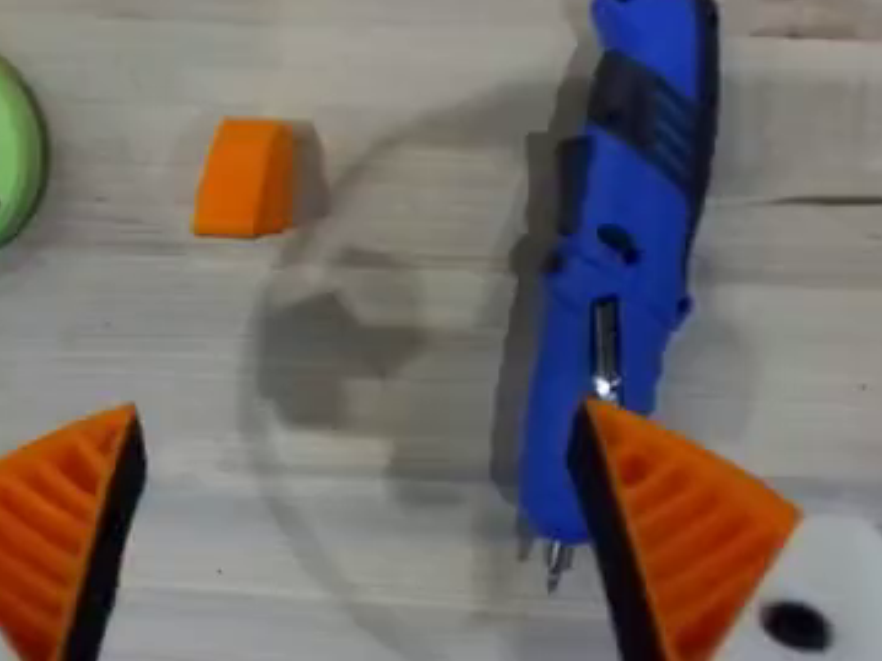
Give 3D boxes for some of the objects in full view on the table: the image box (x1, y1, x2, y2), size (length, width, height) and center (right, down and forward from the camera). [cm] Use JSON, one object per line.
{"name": "orange plastic block", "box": [192, 118, 295, 238], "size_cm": [3.9, 2.3, 8.9], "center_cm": [-6.5, -5.4, 31.3]}

